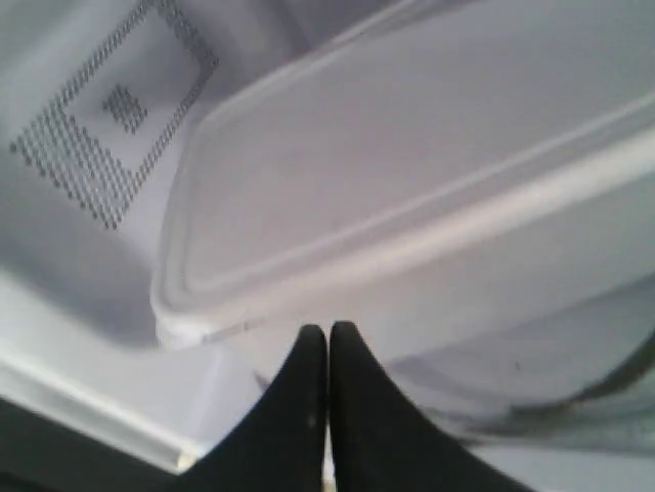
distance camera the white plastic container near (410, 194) 14 cm
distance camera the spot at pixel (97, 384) 19 cm
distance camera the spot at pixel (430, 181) 13 cm
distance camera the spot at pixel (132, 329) 20 cm
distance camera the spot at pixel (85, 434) 19 cm
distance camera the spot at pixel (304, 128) 19 cm
